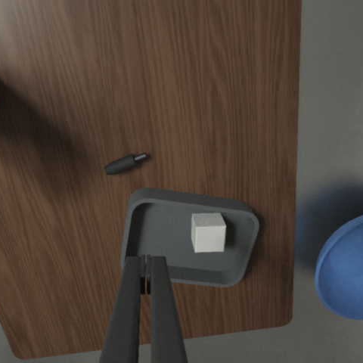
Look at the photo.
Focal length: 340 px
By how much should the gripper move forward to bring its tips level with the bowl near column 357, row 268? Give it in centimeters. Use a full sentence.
Ignoring sideways offset, the bowl is ahead of the fingertips along the gripper's pointing direction by 15.4 centimetres.

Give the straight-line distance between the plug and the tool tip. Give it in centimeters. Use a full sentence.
From the end effector fingertips to the plug it is 13.6 centimetres.

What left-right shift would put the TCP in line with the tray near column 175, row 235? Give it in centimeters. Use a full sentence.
Centering the tool tip on the tray calls for a sideways translation of 2.6 centimetres to the right.

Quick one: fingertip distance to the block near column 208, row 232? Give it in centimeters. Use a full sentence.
The Euclidean distance from the gripper fingertips to the block near column 208, row 232 is 14.1 centimetres.

